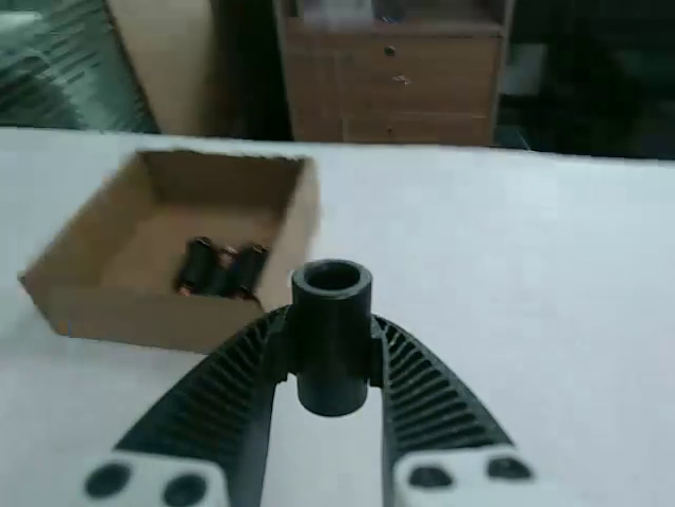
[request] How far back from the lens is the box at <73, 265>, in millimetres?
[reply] Roughly 317 mm
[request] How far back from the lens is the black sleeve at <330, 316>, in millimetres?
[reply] Roughly 118 mm
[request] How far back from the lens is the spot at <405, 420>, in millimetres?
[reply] Roughly 90 mm
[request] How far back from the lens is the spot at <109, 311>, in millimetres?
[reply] Roughly 279 mm
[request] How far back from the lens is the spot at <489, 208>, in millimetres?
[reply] Roughly 391 mm
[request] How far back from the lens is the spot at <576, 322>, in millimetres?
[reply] Roughly 301 mm
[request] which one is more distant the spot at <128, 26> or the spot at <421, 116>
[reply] The spot at <421, 116>
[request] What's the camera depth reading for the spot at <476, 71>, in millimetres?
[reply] Roughly 1568 mm
